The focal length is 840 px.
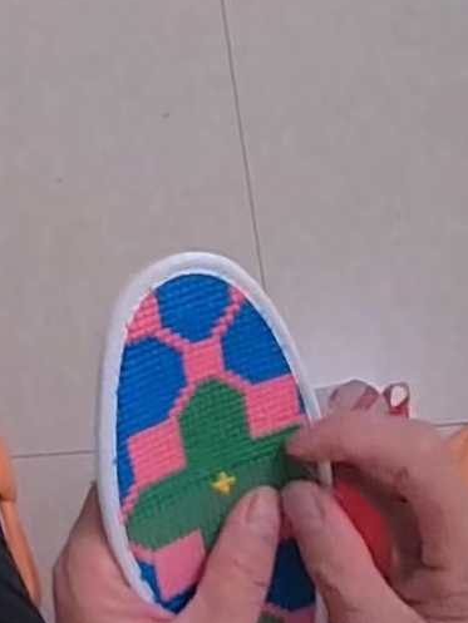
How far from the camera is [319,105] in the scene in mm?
1059

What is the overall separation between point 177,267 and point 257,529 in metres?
0.087

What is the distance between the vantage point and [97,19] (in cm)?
108.7

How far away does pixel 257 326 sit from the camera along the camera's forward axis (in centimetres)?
25.0

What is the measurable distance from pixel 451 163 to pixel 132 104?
1.304 ft

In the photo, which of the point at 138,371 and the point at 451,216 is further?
the point at 451,216

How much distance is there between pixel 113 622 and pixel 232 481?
0.179 ft

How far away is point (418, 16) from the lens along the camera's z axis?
114.8cm

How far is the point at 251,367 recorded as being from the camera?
25.3 cm

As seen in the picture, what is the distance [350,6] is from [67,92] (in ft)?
1.317

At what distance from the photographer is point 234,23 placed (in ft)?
3.627

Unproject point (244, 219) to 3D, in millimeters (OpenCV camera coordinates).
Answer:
(10, -108, 996)

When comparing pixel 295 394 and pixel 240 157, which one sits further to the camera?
pixel 240 157

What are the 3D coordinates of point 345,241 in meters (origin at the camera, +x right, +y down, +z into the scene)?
(0.127, -0.082, 0.991)

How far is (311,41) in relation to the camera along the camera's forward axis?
3.626 ft

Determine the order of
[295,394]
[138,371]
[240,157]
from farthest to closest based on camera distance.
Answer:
1. [240,157]
2. [295,394]
3. [138,371]

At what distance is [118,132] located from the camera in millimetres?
1023

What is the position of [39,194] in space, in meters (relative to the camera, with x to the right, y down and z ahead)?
(-0.232, -0.139, 0.979)

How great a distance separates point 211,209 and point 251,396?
74.9 centimetres

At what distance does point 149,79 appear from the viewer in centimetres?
105.8

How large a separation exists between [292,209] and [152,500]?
2.572ft

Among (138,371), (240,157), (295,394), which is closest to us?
(138,371)
